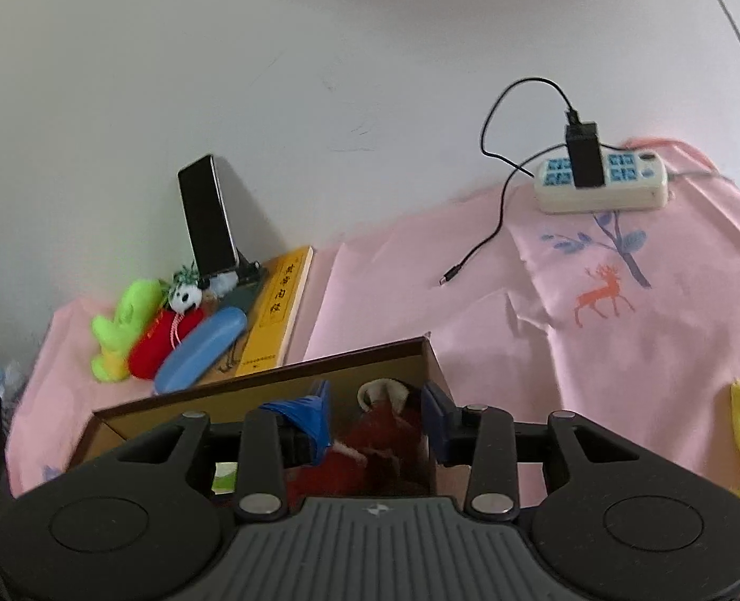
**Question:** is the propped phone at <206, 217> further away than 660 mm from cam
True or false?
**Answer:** False

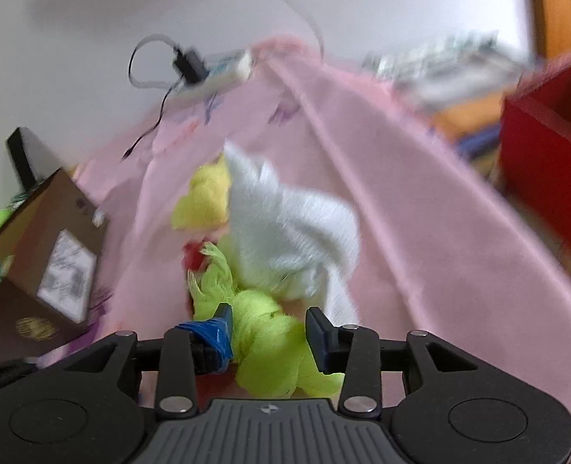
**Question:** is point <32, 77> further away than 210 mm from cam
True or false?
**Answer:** True

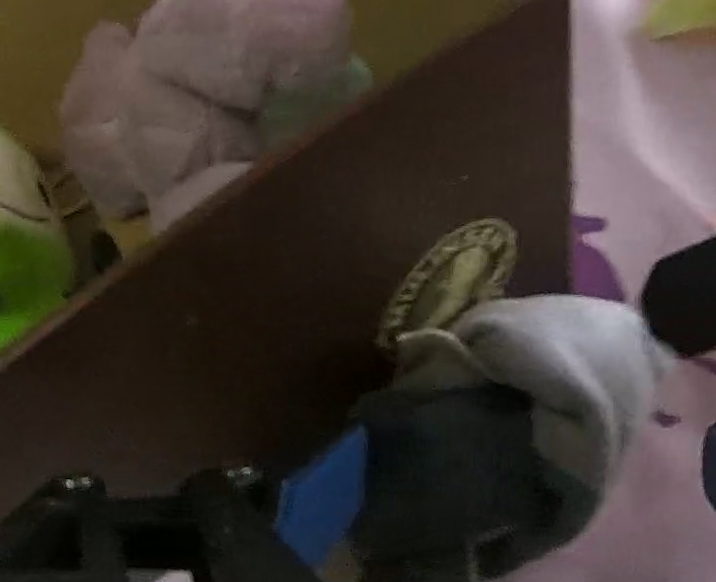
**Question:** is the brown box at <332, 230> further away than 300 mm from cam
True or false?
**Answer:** False

